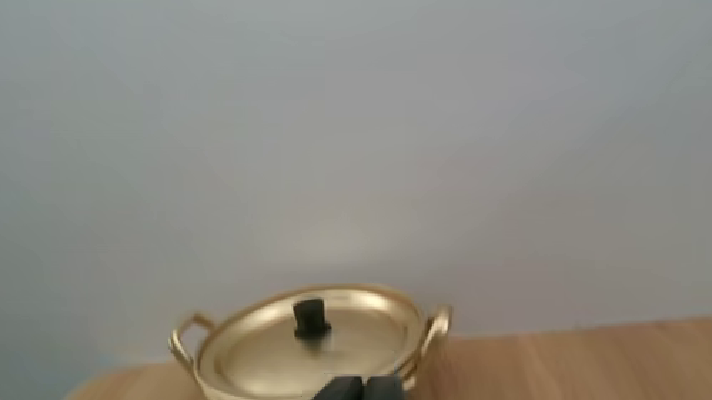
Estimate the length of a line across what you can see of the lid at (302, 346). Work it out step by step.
Actual span ≈ 17.2 cm
Opposite edges: (197, 378), (420, 312)
Span in pixels = √((420 - 197)² + (378 - 312)²) = 233 px
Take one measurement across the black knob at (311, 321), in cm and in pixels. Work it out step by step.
Actual span ≈ 3.1 cm
Opposite edges: (309, 299), (314, 338)
Span in pixels = √((314 - 309)² + (338 - 299)²) = 39 px
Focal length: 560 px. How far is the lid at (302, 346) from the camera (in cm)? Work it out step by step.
Distance from the camera = focal length × actual span / span in pixels = 560 × 17.2 / 233 = 41.3 cm
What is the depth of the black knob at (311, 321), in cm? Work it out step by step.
Distance from the camera = focal length × actual span / span in pixels = 560 × 3.1 / 39 = 44.5 cm
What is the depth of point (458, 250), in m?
0.498
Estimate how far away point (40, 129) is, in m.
0.452
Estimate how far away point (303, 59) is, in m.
0.432
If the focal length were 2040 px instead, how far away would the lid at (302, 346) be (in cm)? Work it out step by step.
Distance from the camera = focal length × actual span / span in pixels = 2040 × 17.2 / 233 = 150.6 cm
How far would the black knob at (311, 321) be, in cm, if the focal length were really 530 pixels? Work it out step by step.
Distance from the camera = focal length × actual span / span in pixels = 530 × 3.1 / 39 = 42.1 cm
